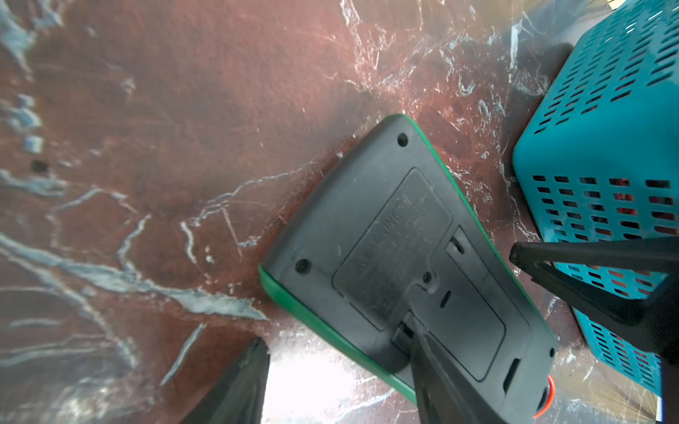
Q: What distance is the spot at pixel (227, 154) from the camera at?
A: Close to 3.7in.
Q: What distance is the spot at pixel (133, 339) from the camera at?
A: Close to 3.1in.
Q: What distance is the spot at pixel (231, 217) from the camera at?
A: Close to 3.7in.
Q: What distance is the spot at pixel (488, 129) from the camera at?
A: Close to 6.9in.
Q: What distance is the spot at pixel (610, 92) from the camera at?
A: Close to 5.6in.
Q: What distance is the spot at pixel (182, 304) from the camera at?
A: Close to 3.4in.
